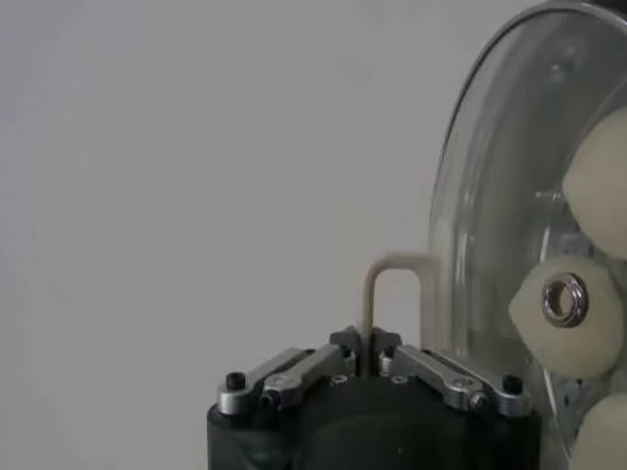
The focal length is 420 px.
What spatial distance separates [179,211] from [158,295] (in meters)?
0.101

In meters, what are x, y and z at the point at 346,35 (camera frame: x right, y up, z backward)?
(0.041, 0.245, -0.514)

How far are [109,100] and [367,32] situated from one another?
321 mm

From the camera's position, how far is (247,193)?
0.498 m

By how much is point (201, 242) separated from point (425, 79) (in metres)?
0.336

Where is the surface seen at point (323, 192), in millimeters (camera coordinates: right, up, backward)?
(13, 50, -493)

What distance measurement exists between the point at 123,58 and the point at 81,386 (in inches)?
15.30

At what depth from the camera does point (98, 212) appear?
50.6 centimetres

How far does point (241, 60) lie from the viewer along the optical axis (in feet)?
1.669

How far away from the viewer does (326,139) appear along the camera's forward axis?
0.499m

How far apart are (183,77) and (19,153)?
0.213m

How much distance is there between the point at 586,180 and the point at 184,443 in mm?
489

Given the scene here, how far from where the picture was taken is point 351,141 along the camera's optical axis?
499 mm

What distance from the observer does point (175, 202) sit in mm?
503

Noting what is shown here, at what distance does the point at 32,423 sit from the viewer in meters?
0.504

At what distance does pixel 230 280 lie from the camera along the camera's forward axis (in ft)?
1.624

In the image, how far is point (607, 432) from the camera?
175 mm

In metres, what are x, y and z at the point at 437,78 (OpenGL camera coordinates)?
(0.154, 0.194, -0.512)
